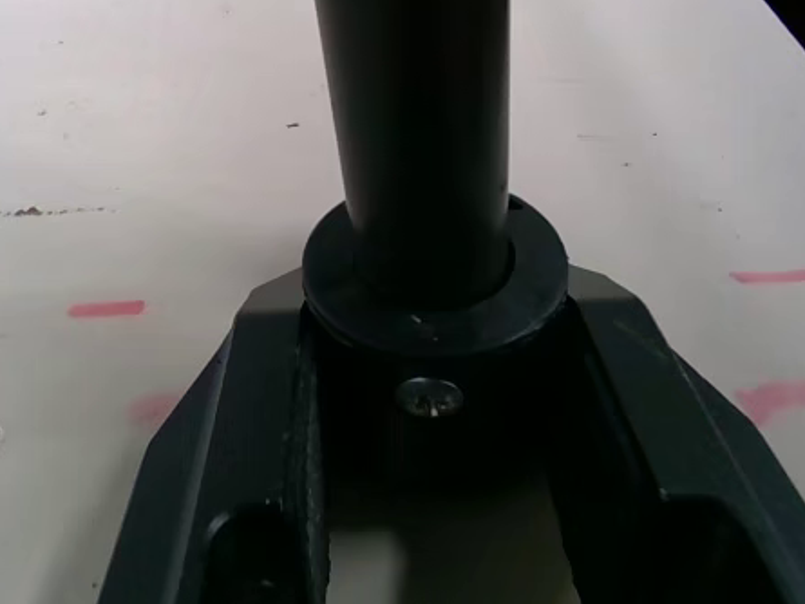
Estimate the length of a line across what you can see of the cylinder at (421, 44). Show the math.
Physical size ≈ 1.6 cm
Edges: (322, 44), (507, 44)
Size in pixels = 507 - 322 = 185 px
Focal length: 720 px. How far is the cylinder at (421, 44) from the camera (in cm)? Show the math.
Depth = focal length × physical size / size in pixels = 720 × 1.6 / 185 = 6.2 cm
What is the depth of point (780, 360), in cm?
10.0
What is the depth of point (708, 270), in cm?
11.2
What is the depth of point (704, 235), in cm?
11.7
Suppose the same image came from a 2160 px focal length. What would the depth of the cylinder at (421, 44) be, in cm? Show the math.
Depth = focal length × physical size / size in pixels = 2160 × 1.6 / 185 = 18.7 cm
